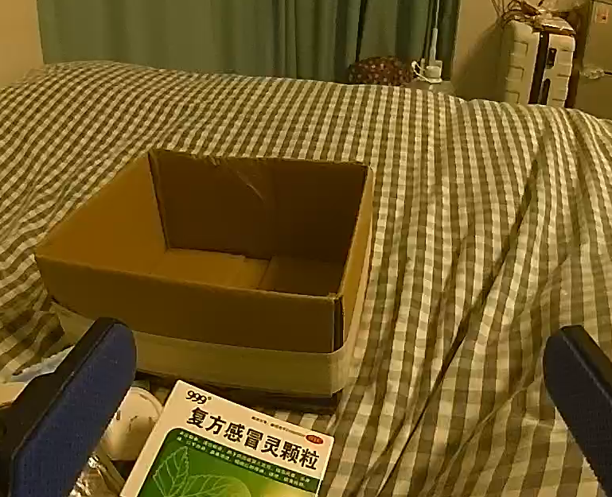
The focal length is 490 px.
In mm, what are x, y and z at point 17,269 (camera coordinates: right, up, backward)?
(-299, -31, -447)

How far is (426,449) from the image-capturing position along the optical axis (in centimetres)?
29.7

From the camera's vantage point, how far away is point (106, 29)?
1.181 m

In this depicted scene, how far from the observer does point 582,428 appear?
8.3 centimetres

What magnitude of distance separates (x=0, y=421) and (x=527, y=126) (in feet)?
2.334

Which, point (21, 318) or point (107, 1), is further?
point (107, 1)

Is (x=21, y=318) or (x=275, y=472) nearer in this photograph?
(x=275, y=472)

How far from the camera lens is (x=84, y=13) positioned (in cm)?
107.0

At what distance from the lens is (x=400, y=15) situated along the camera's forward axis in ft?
7.394

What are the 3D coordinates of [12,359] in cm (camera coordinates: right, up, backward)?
(-24.1, -9.8, -34.5)

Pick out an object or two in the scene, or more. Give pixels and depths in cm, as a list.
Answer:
- green-checked bed [542, 254]: 43.7 cm
- green-and-white medicine carton [235, 469]: 22.9 cm
- open brown cardboard box [216, 262]: 48.7 cm

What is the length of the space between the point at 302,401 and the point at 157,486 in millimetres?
138

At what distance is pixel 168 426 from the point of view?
0.238m

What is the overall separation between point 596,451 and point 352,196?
36.9 centimetres

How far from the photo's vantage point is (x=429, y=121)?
2.246ft

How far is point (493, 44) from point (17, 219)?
2.218m

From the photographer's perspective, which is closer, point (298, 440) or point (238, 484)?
point (238, 484)

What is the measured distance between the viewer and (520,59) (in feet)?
5.579
